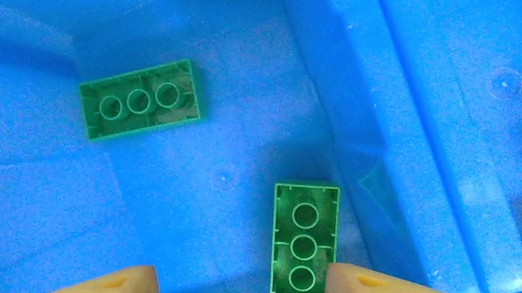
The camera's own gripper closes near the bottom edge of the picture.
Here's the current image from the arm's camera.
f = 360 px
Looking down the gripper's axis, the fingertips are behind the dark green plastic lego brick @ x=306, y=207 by 8.1 centimeters.
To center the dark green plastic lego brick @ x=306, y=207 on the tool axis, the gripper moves 3.4 centimeters to the right and 3.2 centimeters down.
